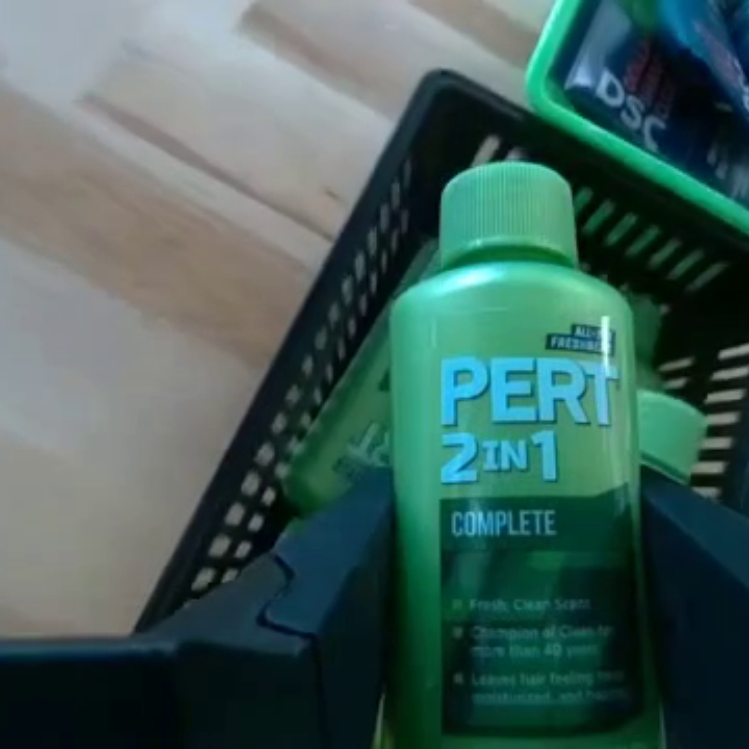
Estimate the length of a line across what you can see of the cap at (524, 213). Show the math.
Real span ≈ 2.0 cm
Endpoints: (439, 215), (572, 213)
Span in the image = √((572 − 439)² + (215 − 213)²) = 133 px
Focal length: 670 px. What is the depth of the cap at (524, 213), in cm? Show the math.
Depth = focal length × real span / span in the image = 670 × 2.0 / 133 = 10.1 cm
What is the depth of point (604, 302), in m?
0.09
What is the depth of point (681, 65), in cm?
18.1
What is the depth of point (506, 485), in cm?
8.2
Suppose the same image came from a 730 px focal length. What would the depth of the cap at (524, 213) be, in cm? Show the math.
Depth = focal length × real span / span in the image = 730 × 2.0 / 133 = 11.0 cm
